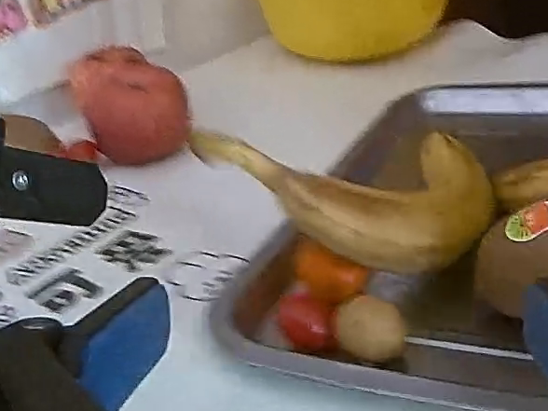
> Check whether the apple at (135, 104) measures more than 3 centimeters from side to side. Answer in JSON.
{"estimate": true}
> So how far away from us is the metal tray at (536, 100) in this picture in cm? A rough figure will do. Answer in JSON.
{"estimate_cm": 48}
